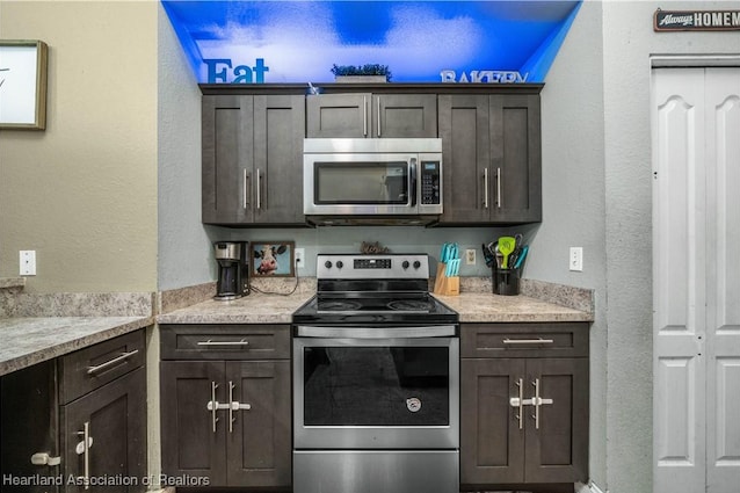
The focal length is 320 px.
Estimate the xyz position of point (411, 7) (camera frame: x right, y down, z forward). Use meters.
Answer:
(0.21, -1.24, 1.68)

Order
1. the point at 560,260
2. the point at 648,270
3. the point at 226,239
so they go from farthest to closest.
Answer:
the point at 226,239
the point at 560,260
the point at 648,270

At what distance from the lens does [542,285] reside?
1874 mm

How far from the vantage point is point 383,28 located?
1.83 metres

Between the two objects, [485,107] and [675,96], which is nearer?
[675,96]

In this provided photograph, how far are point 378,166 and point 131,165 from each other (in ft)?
3.93

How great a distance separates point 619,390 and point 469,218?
1079mm

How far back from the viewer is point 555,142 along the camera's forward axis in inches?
70.2

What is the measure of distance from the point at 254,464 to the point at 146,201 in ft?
4.34

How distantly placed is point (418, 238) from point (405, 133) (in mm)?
717

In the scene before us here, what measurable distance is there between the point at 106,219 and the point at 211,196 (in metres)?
0.53

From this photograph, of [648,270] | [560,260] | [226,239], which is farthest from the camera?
[226,239]

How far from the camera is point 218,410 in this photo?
149 centimetres

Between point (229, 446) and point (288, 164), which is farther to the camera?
point (288, 164)

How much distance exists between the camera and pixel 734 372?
149 cm

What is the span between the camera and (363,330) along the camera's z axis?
1.50 metres

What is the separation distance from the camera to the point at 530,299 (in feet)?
6.22

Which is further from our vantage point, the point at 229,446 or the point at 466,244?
the point at 466,244

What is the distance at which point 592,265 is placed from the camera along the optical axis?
151 cm

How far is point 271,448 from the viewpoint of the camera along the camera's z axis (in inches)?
59.1

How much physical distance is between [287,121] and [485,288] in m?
1.67

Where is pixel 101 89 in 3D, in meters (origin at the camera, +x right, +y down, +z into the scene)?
(-1.23, -0.72, 1.48)

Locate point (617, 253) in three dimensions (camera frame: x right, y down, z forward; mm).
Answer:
(1095, 31, 1428)
